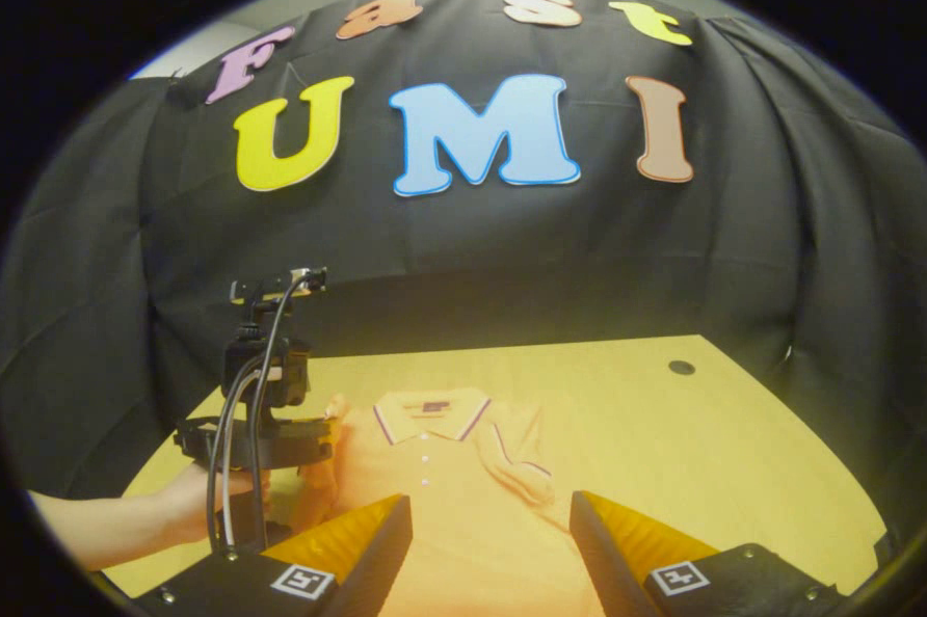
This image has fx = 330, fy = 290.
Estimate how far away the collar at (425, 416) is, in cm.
47.0
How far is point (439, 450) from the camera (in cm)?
39.8
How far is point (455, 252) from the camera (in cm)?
59.7
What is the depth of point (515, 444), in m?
0.400
